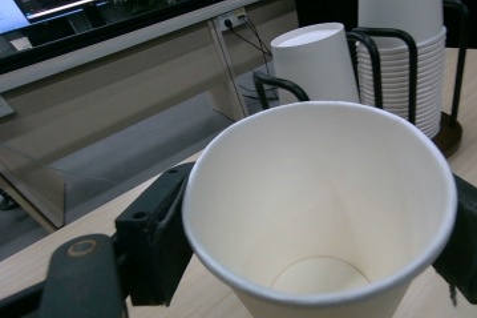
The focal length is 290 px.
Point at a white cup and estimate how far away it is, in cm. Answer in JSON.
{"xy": [322, 201], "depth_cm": 12.0}
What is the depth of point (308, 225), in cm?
12.9
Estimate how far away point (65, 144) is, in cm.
130.3
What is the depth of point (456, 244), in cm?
7.4
